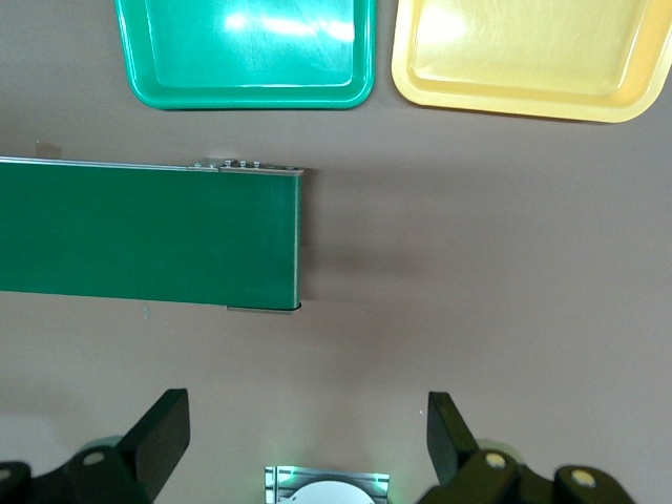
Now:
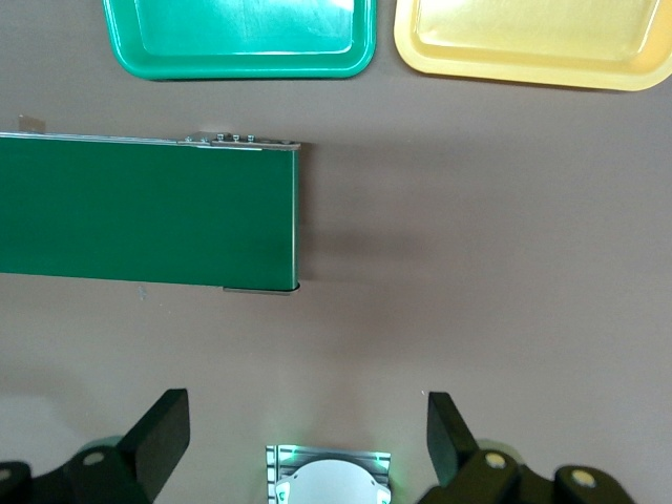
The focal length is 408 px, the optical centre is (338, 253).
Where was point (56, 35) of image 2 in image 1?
[76, 68]
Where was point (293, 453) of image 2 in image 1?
[292, 474]
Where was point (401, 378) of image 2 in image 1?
[400, 398]
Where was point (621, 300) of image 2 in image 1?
[612, 321]
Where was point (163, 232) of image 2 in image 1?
[170, 253]
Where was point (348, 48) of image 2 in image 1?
[348, 82]
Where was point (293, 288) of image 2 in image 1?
[295, 307]
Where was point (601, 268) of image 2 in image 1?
[592, 289]
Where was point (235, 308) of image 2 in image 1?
[237, 327]
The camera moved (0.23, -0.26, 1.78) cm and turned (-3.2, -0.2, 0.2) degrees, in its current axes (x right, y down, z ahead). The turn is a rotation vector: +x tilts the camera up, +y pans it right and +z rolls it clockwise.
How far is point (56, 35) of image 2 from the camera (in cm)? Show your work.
In image 1: (76, 68)
Lens distortion: small
With the camera's turn undone = (76, 68) rotated by (3.2, 0.2, -0.2) degrees = (70, 41)
Disparity in x = 70 − 56 = 14 px
Pixels from centre = 70 − 338 = -268 px
Depth = (focal length × move right − pixels from centre × move ahead) / disparity = (408 × 0.23 − (-268) × 1.78) / 14 = (93.84 − (-477.04)) / 14 = 570.88 / 14 = 40.8 cm
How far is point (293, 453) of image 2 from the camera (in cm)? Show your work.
In image 1: (292, 474)
Lens distortion: small
With the camera's turn undone = (292, 474) rotated by (3.2, 0.2, -0.2) degrees = (295, 445)
Disparity in y = 445 − 453 = -8 px, too small to triangulate
Depth ≈ 64.3 cm
